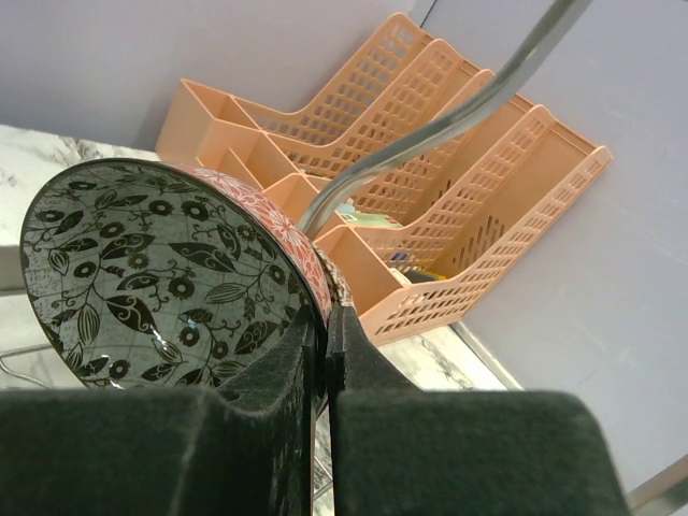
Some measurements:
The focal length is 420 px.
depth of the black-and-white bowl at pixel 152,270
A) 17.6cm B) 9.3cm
A)
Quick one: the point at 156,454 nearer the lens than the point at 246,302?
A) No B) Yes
B)
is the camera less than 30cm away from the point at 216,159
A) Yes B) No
B)
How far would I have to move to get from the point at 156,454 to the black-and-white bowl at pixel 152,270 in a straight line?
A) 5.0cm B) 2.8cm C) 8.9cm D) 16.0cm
D)
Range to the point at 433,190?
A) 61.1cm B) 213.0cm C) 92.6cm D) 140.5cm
A)
